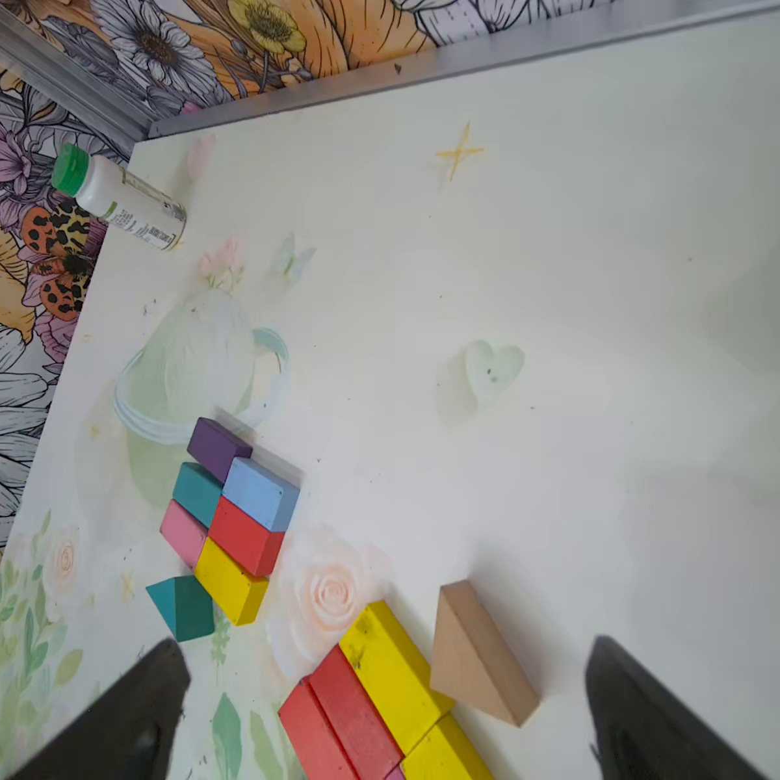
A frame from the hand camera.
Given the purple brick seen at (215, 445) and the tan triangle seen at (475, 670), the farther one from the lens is the purple brick.
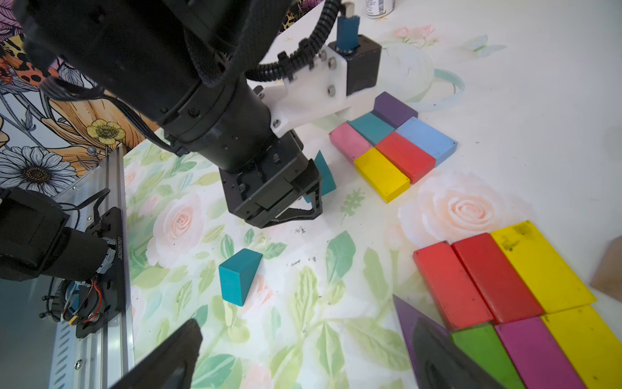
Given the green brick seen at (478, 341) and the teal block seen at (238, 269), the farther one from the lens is the teal block.
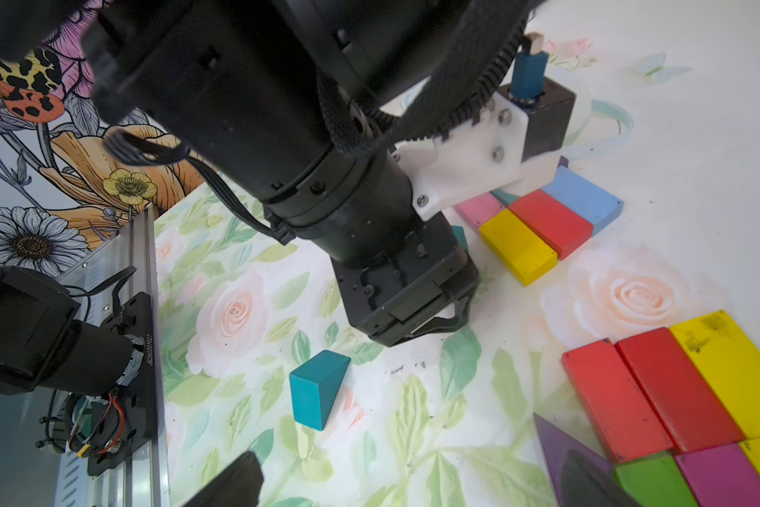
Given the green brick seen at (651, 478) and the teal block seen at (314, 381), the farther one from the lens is the teal block.
